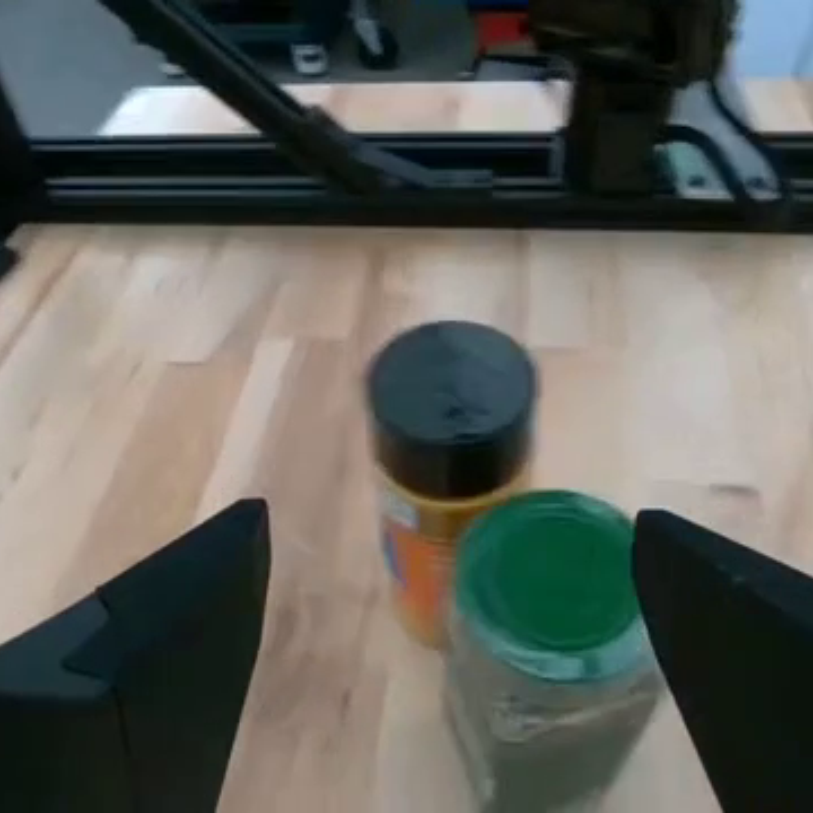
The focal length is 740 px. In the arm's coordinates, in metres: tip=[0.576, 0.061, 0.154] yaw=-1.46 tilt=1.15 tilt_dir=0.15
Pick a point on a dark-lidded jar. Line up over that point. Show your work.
Dark-lidded jar: pixel (452, 455)
Where the gripper would land: (469, 756)
Error right in the picture: about 0.001 m
Error up in the picture: about 0.053 m
Picture right, in the arm's axes = (cos(yaw), sin(yaw)) = (cos(-1.46), sin(-1.46)) = (0.111, -0.994)
Picture up, in the arm's axes = (-sin(yaw), cos(yaw)) = (0.994, 0.111)
Move = error right * picture right + error up * picture up = 0.001 * (0.111, -0.994) + 0.053 * (0.994, 0.111) = (0.053, 0.005) m
Target = tip + move = (0.576, 0.061) + (0.053, 0.005) = (0.629, 0.066) m
Distance to move = sqrt(0.053^2 + 0.005^2) = 0.053 m
Lined up to begin with (within 0.02 m)? 0.053 >= 0.02, so no
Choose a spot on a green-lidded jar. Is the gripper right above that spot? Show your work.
Green-lidded jar: pixel (554, 610)
Where the gripper would land: (469, 756)
Error right in the picture: about 0.018 m
Error up in the picture: about 0.011 m
Picture right, in the arm's axes = (cos(yaw), sin(yaw)) = (cos(-1.46), sin(-1.46)) = (0.111, -0.994)
Picture up, in the arm's axes = (-sin(yaw), cos(yaw)) = (0.994, 0.111)
Move = error right * picture right + error up * picture up = 0.018 * (0.111, -0.994) + 0.011 * (0.994, 0.111) = (0.013, -0.017) m
Target = tip + move = (0.576, 0.061) + (0.013, -0.017) = (0.589, 0.044) m
Distance to move = sqrt(0.013^2 + (-0.017)^2) = 0.021 m
Lined up (within 0.02 m)? 0.021 >= 0.02, so no
